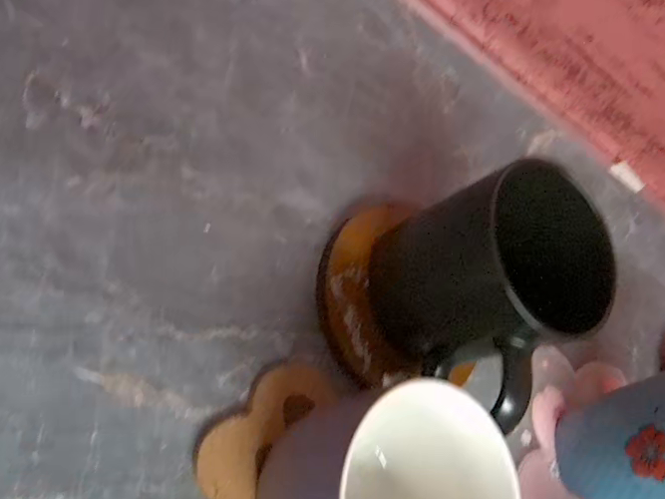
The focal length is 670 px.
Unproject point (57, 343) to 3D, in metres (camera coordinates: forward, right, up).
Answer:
(0.294, -0.123, -0.039)

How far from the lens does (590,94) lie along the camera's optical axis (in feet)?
1.710

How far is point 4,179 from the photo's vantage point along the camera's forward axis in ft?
0.982

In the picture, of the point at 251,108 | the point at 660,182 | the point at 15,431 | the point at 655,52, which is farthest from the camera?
the point at 660,182

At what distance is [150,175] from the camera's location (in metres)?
0.336

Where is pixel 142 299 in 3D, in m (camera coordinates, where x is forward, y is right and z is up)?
(0.318, -0.092, -0.022)

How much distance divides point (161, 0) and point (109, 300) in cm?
16.1

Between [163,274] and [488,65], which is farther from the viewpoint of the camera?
[488,65]

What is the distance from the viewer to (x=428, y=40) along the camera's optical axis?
1.527ft

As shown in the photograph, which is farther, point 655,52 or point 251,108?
point 655,52

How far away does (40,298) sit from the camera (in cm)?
29.5

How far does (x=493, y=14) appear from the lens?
0.492 meters

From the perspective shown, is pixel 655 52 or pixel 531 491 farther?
pixel 655 52

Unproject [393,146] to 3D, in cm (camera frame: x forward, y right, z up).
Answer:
(42.4, 3.7, 6.1)

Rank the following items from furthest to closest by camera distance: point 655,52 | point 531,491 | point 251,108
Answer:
point 655,52, point 531,491, point 251,108

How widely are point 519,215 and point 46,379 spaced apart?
238 millimetres

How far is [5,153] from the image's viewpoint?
0.303 m

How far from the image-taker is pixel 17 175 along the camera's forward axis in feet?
0.994

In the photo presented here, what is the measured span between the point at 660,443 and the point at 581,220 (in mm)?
112

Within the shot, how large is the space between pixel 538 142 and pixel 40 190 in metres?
0.344

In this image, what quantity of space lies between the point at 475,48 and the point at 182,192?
0.255 metres

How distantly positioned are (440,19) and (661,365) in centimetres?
28.1

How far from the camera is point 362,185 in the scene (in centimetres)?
40.4
